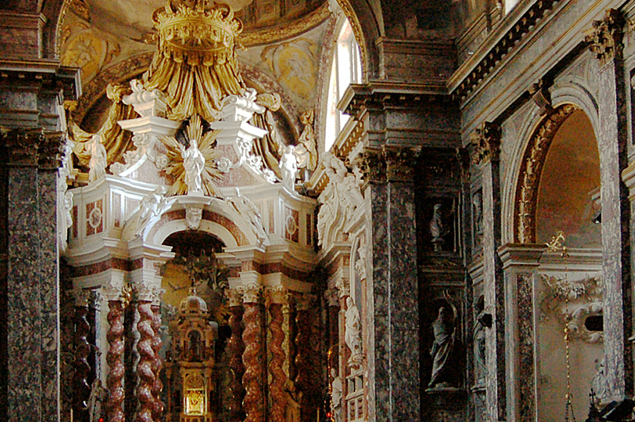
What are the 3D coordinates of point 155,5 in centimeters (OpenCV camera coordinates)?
(-423, -538, 3427)

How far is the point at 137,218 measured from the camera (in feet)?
108

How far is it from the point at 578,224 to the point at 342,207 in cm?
996

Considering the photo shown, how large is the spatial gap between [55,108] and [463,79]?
7.59 meters

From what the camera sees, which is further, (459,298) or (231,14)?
(231,14)

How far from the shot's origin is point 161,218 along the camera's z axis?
1303 inches

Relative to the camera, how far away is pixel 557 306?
72.7 feet

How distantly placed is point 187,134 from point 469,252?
12071mm

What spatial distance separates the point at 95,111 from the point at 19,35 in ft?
37.8

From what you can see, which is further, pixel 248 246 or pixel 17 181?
pixel 248 246

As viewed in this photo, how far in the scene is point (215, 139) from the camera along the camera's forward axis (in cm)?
3463

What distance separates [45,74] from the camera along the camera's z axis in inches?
938

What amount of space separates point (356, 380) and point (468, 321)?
6166 mm

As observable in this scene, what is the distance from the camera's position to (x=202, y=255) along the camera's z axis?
116ft

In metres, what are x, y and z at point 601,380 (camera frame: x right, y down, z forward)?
(4.67, 2.79, 21.58)

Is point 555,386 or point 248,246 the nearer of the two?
point 555,386

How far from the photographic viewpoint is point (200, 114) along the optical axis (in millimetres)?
34438

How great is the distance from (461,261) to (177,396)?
461 inches

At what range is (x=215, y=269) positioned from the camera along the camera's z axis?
34960mm

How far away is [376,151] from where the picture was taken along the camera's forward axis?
24796 mm

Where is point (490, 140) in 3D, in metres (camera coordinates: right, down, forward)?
(3.07, -1.25, 23.19)
